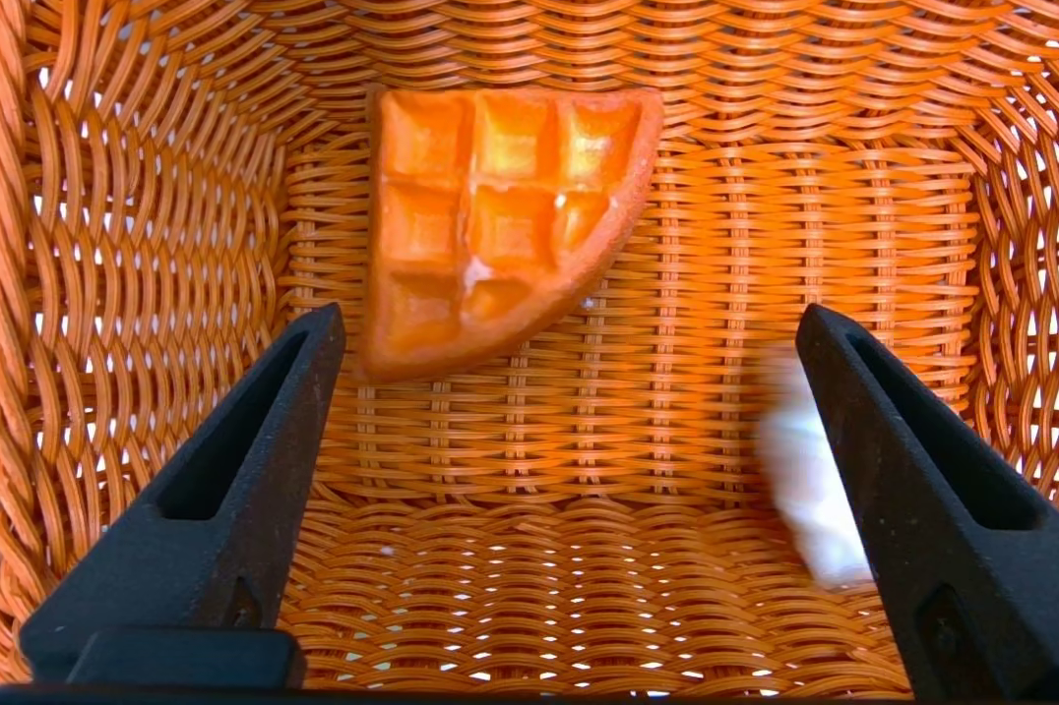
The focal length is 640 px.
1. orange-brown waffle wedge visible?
Yes.
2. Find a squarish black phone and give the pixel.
Not in this picture.
